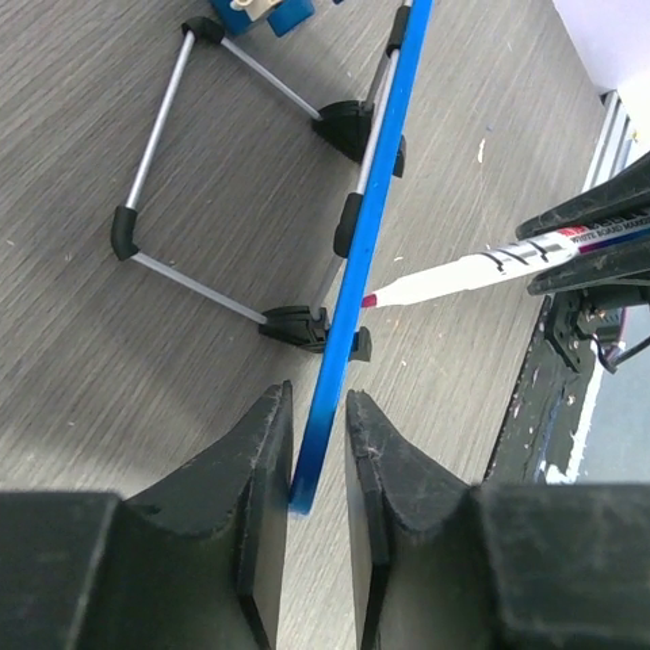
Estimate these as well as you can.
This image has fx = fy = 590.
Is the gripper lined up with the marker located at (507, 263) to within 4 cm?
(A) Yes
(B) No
(B)
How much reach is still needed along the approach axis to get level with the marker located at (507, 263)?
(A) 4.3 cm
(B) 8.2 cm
(A)
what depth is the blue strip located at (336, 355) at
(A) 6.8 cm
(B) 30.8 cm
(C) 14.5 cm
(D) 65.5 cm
(C)
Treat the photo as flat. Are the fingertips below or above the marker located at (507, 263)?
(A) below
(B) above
(A)
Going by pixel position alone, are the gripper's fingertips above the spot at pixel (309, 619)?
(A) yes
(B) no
(A)
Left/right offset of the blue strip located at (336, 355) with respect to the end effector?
right 0.5 cm
